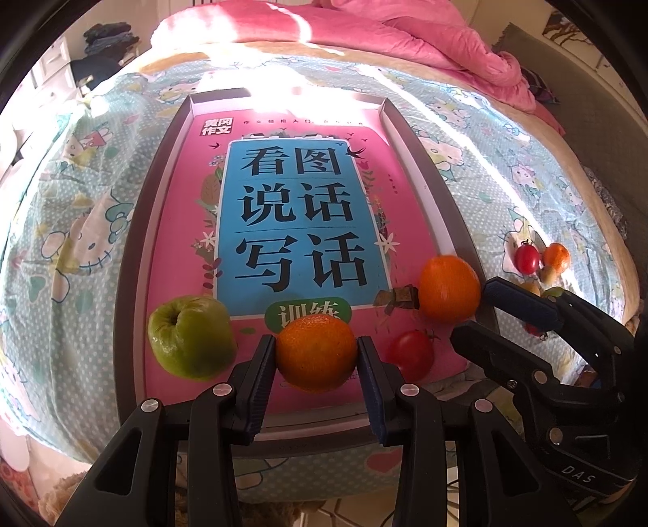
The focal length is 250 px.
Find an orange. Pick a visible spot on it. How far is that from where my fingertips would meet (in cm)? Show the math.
Where the fingertips would meet: at (318, 343), depth ≈ 13.1 cm
Orange: at (316, 345), depth ≈ 10.2 cm
Forward = object depth - fingertip depth = 10.2 - 13.1 = -2.9 cm
Right of the fingertips ≈ -0.1 cm
Down from the fingertips ≈ -0.7 cm
Straight-line distance = √(forward² + right² + down²) = √((-2.9)² + (-0.1)² + (-0.7)²) = 3.0 cm
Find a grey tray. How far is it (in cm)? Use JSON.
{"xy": [134, 264], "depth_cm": 12.2}
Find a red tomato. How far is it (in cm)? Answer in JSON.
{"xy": [411, 353], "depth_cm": 12.9}
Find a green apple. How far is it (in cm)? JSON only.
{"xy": [190, 341], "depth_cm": 8.6}
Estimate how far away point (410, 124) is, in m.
0.27
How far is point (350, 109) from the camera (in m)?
0.23
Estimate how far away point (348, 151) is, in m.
0.21
